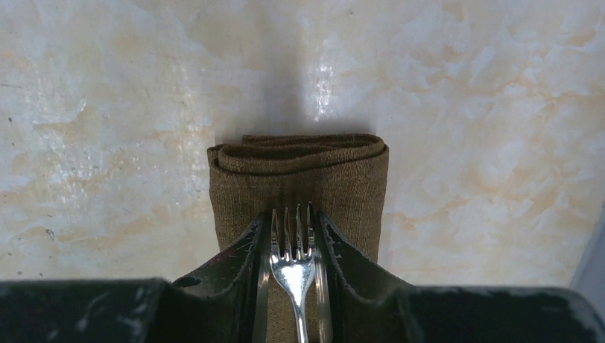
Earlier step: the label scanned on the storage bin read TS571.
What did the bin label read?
TS571

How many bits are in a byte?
Eight bits

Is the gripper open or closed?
It is nearly closed, with its fingers on either side of the fork.

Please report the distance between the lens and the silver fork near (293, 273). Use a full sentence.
From the look of it, the silver fork near (293, 273) is 5.9 inches from the camera.

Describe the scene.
A folded brown cloth lies on a cream, marbled surface. A silver fork is in front of it, between the dark gripper fingers at the bottom of the view.

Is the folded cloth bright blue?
No, the folded cloth is brown.

